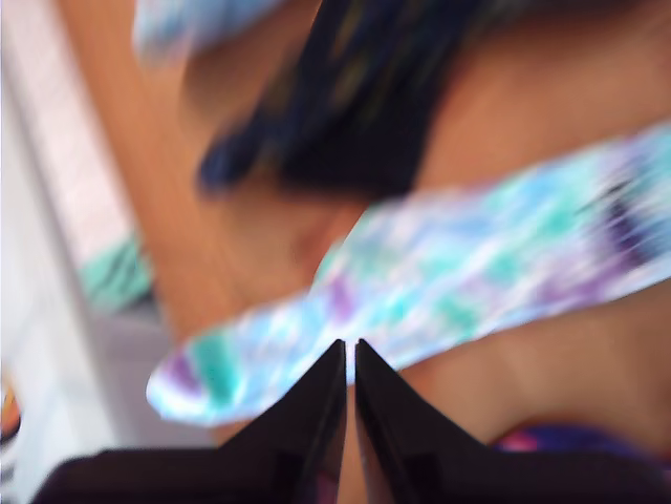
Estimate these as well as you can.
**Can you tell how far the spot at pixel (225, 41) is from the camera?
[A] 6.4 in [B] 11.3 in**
B

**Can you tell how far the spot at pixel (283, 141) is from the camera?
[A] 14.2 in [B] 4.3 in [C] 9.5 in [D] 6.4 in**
C

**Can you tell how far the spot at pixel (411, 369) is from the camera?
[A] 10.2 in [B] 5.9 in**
A

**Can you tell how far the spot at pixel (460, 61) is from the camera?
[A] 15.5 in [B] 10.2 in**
B

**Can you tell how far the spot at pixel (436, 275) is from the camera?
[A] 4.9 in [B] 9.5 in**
B

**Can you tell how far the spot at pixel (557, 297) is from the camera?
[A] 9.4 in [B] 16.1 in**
A

